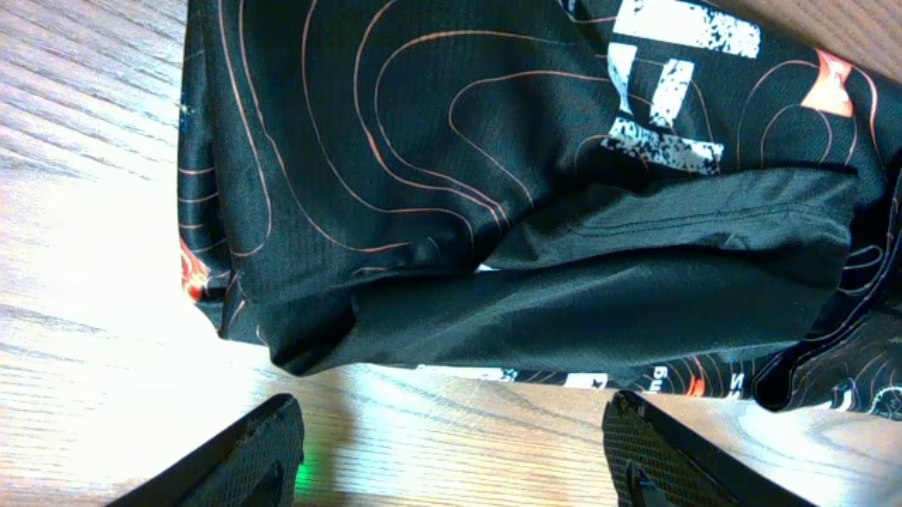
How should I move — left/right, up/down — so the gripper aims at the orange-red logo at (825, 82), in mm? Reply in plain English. Shift 142 mm right and 55 mm up.
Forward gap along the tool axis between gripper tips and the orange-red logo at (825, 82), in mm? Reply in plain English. 114 mm or so.
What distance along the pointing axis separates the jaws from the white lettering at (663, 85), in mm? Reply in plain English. 101 mm more.
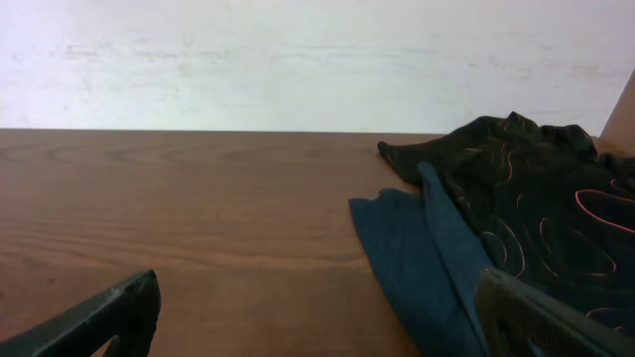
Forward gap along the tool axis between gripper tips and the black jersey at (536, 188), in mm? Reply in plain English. 228 mm or so.
